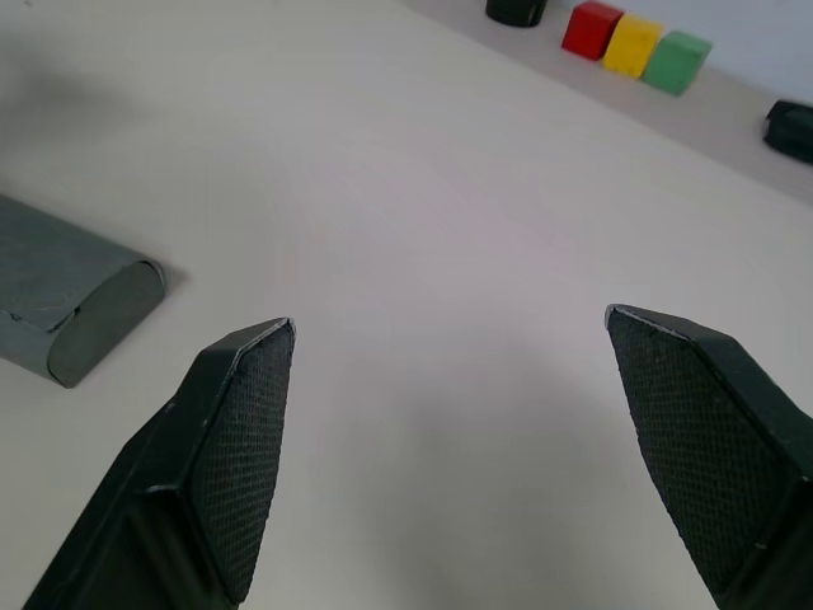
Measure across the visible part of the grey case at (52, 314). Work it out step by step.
True span ~ 6.4 cm
Opposite edges: (28, 369), (89, 231)
Apparent span = sqrt((89 - 28)**2 + (369 - 231)**2) = 151 px
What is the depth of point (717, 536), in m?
0.068
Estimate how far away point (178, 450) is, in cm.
6.0
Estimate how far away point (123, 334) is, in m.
0.214
